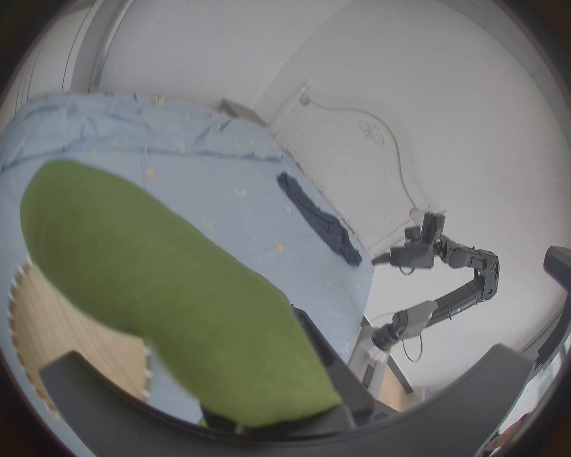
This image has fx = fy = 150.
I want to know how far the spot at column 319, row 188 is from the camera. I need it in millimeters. 1142
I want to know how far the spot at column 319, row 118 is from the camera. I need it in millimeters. 1015
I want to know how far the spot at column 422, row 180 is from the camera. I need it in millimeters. 709
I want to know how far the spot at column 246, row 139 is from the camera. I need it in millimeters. 702
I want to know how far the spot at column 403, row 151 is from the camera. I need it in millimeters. 740
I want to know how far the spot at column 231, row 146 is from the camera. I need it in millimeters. 626
